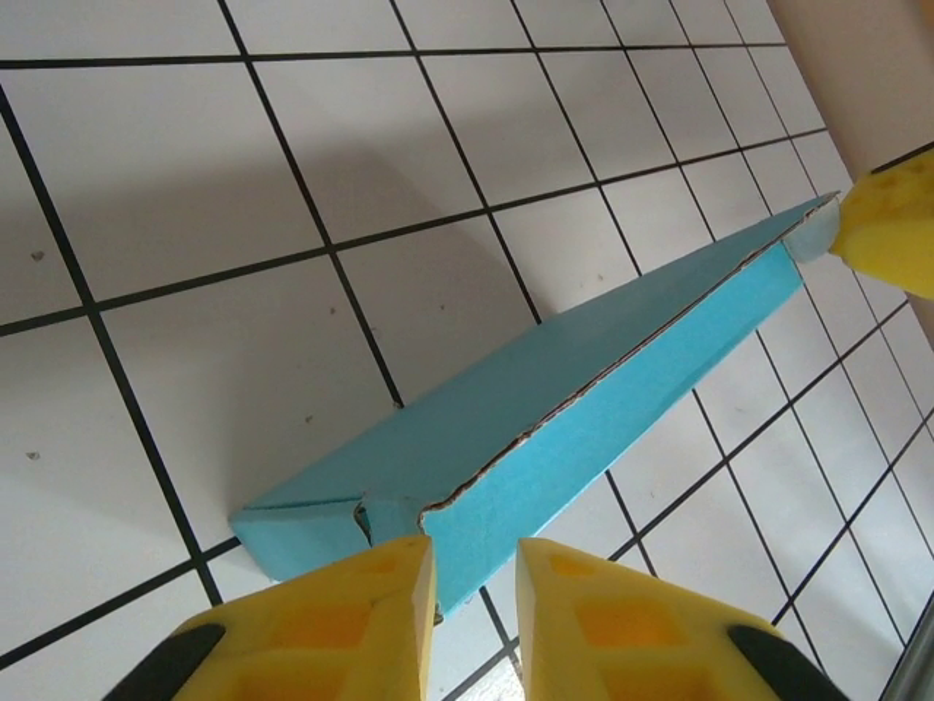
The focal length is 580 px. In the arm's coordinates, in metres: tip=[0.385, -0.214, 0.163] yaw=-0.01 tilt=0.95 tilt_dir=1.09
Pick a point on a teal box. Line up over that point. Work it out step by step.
Teal box: pixel (477, 463)
Going straight down, the gripper lands at: (283, 563)
Offset right in the picture ~ 0.015 m
Offset up in the picture ~ 0.020 m
Picture right, in the arm's axes = (cos(yaw), sin(yaw)) = (cos(-0.01), sin(-0.01)) = (1.000, -0.010)
Picture up, in the arm's axes = (-sin(yaw), cos(yaw)) = (0.010, 1.000)
Move = offset right * picture right + offset up * picture up = 0.015 * (1.000, -0.010) + 0.020 * (0.010, 1.000) = (0.015, 0.020) m
Goal = tip + move = (0.385, -0.214) + (0.015, 0.020) = (0.400, -0.194) m
Distance to move = sqrt(0.015**2 + 0.020**2) = 0.025 m
Lined up already (within 0.02 m)? 0.025 >= 0.02, so no
